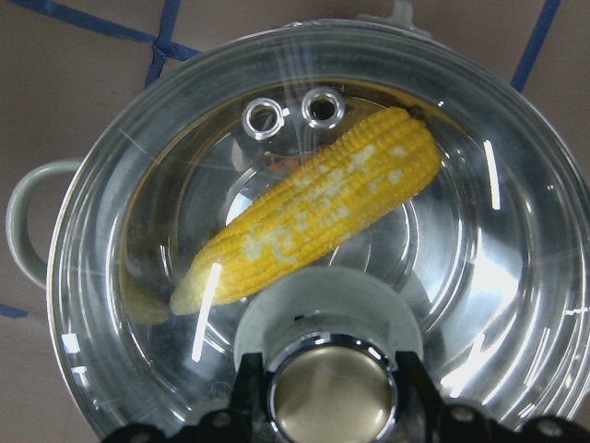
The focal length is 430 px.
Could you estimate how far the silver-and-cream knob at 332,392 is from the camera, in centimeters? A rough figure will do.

Maybe 14 centimeters.

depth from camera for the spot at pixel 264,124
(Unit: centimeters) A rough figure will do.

I'd say 23 centimeters.

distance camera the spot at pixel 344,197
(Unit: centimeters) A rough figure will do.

Around 22 centimeters.

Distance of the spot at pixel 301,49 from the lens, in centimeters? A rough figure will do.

Close to 19 centimeters.

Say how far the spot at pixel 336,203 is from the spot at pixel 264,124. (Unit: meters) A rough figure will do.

About 0.06 meters apart.

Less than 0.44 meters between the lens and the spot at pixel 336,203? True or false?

True

